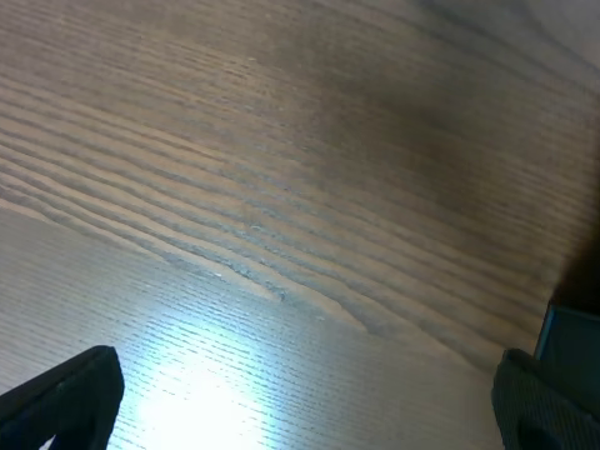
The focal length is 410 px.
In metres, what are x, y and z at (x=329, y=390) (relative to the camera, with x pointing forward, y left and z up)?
(0.264, -0.019, -0.108)

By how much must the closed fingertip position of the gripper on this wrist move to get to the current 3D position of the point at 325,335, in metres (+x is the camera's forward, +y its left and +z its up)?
(0.170, -0.017, -0.038)

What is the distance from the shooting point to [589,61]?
26.7 cm

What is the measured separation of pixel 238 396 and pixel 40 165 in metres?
0.20

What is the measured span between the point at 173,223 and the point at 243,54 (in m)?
0.12

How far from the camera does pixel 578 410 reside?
6.6 centimetres

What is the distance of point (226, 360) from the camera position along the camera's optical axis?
26.5cm

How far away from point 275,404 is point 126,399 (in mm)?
97

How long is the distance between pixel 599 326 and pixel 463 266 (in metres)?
0.08

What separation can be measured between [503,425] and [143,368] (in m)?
0.23

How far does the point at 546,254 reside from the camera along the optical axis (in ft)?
0.87

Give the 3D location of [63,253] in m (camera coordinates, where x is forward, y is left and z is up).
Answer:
(0.265, 0.155, -0.018)

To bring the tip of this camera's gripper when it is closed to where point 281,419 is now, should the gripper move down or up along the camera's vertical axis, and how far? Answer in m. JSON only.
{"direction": "down", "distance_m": 0.093}

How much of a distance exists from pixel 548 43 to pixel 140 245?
302 millimetres

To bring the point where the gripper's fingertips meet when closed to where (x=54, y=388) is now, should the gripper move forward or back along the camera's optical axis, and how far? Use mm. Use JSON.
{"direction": "back", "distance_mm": 23}

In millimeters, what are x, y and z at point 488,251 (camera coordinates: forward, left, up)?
(265, -124, -18)

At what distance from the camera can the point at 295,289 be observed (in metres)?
0.27

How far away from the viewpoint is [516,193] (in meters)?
0.27

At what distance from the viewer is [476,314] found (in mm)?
265

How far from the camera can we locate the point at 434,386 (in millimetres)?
264

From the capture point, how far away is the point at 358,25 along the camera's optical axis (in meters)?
0.27

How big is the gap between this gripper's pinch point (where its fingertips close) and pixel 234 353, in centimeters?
18.2
